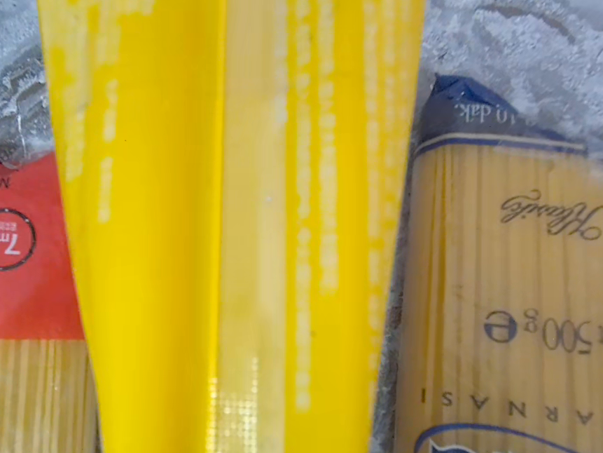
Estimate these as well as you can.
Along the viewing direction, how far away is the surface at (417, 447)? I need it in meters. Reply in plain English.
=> The estimated depth of the surface at (417, 447) from the camera is 0.153 meters.
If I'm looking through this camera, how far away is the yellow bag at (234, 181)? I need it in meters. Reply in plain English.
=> Along the camera's viewing axis, the yellow bag at (234, 181) is 0.078 meters out.
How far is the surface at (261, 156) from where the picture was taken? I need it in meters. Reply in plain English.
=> The distance from the camera to the surface at (261, 156) is 0.079 meters.
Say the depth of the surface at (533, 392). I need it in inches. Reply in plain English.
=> Measured from the camera, the surface at (533, 392) is 6.1 inches away.
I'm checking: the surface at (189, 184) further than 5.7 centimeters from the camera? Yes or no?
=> yes
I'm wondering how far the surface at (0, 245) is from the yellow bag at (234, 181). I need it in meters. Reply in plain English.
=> The distance from the yellow bag at (234, 181) to the surface at (0, 245) is 0.114 meters.
